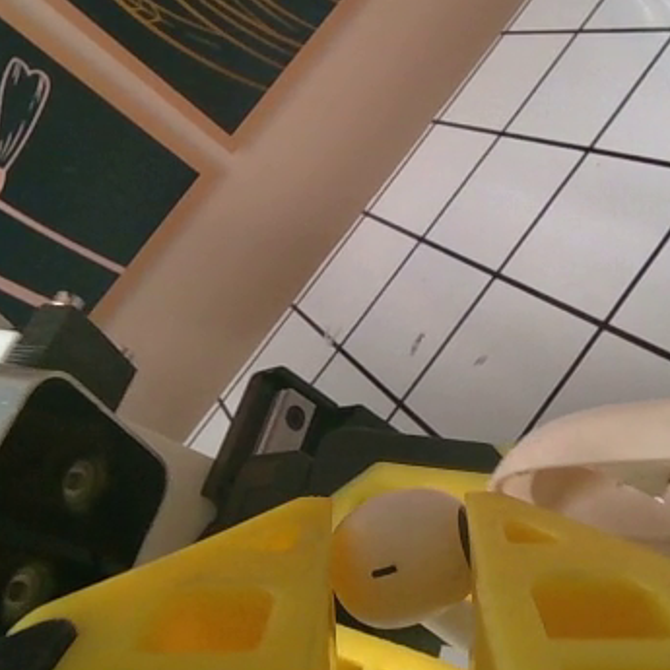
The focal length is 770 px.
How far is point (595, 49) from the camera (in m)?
0.55
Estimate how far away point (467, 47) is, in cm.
75.0
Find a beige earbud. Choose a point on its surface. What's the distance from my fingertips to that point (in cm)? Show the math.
Where the fingertips would meet: at (399, 539), depth ≈ 9.3 cm
Beige earbud: at (397, 550), depth ≈ 8.7 cm
Ahead = object depth - fingertip depth = 8.7 - 9.3 = -0.6 cm
Right of the fingertips ≈ 0.0 cm
Down from the fingertips ≈ -0.1 cm
Distance = sqrt(ahead^2 + right^2 + down^2) = sqrt((-0.6)^2 + 0.0^2 + (-0.1)^2) = 0.6 cm
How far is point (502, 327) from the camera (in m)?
0.45
